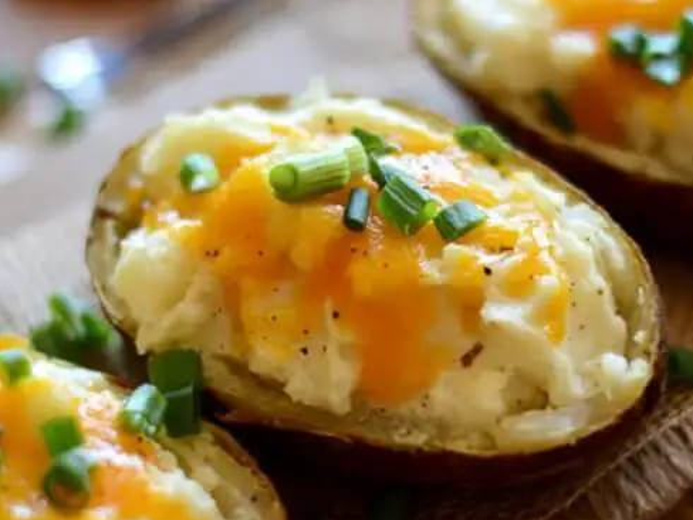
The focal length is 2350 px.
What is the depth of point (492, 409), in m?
0.391
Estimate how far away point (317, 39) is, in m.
0.513
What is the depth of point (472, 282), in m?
0.393
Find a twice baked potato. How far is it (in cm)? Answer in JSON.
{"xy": [379, 287], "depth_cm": 39.1}
